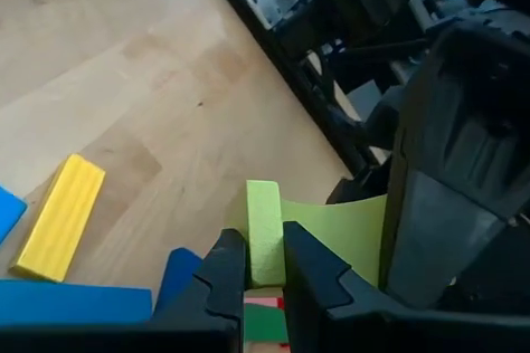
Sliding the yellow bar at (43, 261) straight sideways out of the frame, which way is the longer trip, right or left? Right.
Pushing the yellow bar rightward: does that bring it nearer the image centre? Yes.
